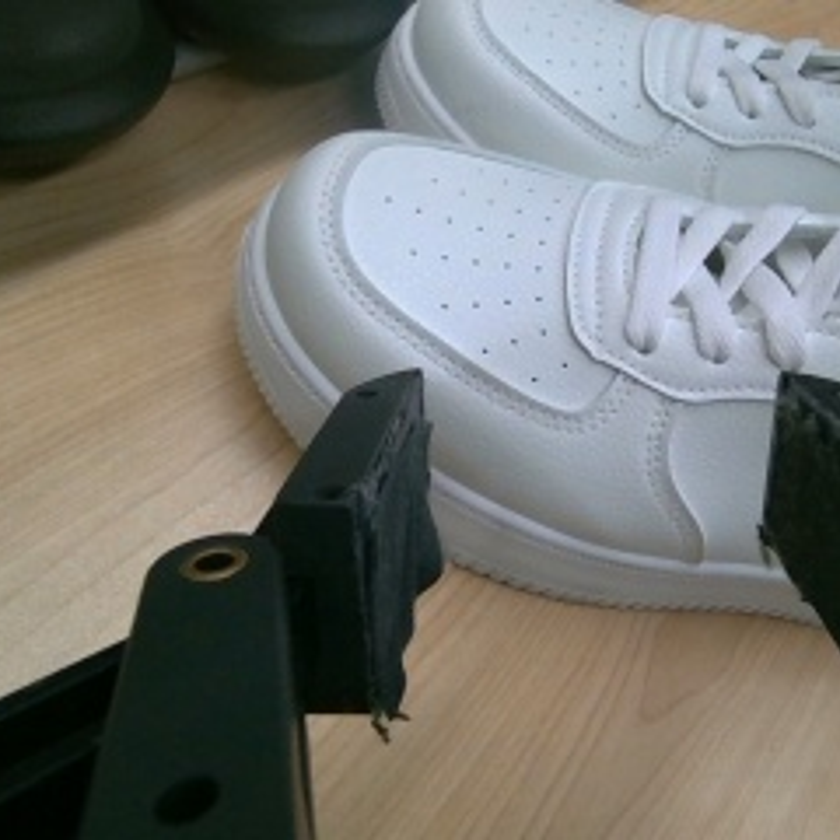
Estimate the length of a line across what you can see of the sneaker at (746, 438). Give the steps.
True size: about 10.2 cm
Opposite edges: (726, 608), (775, 208)
Size in the image = sqrt((775 - 726)^2 + (608 - 208)^2) = 403 px
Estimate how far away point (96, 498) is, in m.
0.175
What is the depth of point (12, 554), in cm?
16.3
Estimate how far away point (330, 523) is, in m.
0.074
